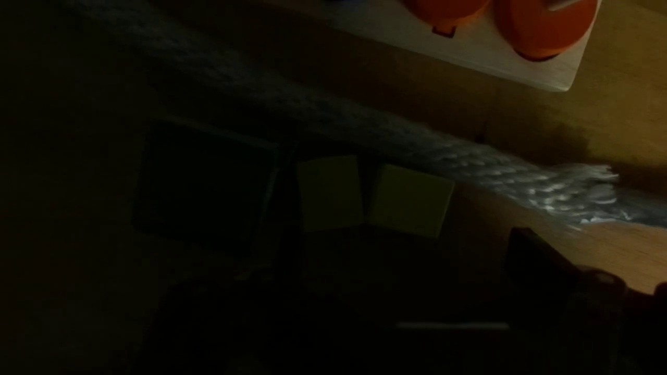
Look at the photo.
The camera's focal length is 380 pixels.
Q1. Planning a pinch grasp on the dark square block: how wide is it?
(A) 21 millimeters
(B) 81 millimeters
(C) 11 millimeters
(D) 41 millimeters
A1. (D)

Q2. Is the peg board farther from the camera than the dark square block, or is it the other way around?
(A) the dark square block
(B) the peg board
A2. (B)

